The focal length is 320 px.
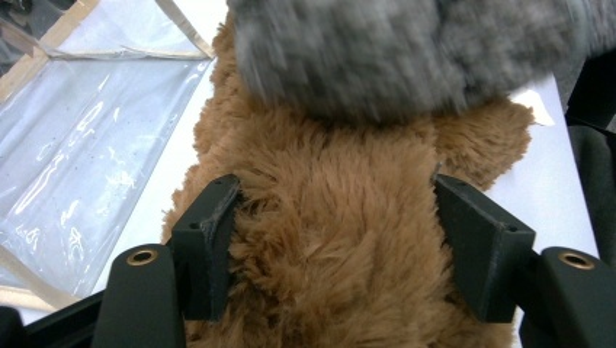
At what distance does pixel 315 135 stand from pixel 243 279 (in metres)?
0.047

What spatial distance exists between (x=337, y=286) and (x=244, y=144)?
0.168 feet

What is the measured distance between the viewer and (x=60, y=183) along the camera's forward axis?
0.845ft

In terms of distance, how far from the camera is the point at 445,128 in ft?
0.345

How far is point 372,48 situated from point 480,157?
0.167ft

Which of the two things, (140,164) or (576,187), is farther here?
(140,164)

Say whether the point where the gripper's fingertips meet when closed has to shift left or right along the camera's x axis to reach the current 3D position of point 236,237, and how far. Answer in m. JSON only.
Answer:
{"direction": "left", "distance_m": 0.029}

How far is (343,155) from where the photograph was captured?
0.095 meters

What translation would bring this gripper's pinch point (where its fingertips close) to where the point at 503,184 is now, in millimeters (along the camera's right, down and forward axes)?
(118, 0, 91)

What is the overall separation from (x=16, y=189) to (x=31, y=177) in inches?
0.53

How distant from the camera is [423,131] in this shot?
0.100 meters

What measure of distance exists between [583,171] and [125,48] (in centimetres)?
47.8

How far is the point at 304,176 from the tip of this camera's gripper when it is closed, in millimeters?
25

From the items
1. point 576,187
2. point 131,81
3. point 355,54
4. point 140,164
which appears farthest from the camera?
point 131,81

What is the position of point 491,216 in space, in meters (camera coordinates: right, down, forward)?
(0.042, 0.010, 0.071)

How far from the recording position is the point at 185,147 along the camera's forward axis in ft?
0.849

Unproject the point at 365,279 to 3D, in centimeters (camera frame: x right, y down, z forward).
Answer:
(1.4, 2.7, 8.0)

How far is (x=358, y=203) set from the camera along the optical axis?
3.41 inches

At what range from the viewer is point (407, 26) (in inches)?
3.48

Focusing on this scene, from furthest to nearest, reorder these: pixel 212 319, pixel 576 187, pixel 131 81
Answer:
pixel 131 81 > pixel 576 187 > pixel 212 319

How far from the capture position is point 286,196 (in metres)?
0.089

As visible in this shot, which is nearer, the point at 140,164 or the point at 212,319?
the point at 212,319

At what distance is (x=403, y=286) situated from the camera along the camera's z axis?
0.261ft

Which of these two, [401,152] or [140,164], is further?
[140,164]

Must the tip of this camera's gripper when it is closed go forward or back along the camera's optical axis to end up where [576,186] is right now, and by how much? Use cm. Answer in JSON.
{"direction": "forward", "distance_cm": 8.3}

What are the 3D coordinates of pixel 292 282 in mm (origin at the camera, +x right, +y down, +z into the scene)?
(-4, 27, 80)
